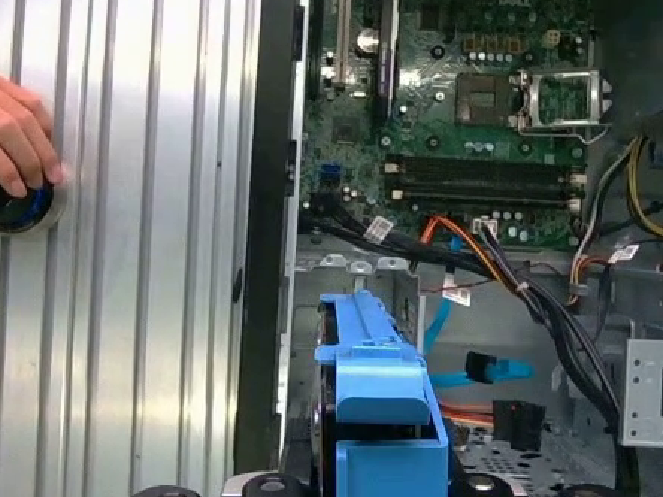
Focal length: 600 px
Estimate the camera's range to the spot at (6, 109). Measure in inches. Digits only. 17.8
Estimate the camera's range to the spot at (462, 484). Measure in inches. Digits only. 4.5
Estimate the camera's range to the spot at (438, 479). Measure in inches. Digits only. 4.4
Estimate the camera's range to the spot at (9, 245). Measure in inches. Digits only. 19.8
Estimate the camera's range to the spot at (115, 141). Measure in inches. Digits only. 19.6
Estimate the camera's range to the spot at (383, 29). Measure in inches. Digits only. 16.1
